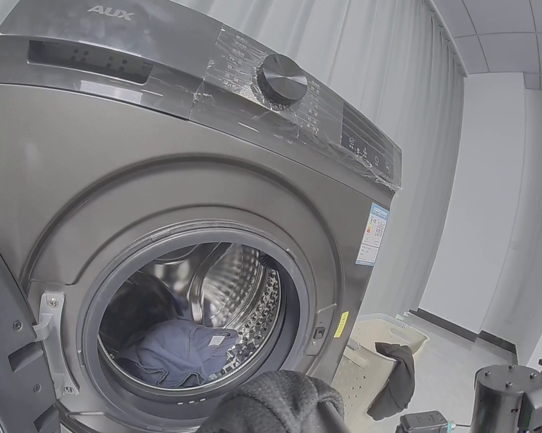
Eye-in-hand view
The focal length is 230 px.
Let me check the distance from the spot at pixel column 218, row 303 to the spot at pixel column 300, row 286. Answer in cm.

I'd say 34.4 centimeters.

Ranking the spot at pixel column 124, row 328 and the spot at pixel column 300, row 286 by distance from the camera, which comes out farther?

The spot at pixel column 124, row 328 is deeper.

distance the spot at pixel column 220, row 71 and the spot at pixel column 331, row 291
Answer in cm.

35.0 centimeters

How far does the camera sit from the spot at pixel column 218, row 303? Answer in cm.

That's 58.7 centimeters.

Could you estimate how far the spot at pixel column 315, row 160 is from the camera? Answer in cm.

Estimated at 29.9 centimeters.

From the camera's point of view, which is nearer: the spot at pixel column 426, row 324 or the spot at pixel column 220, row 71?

The spot at pixel column 220, row 71 is closer.

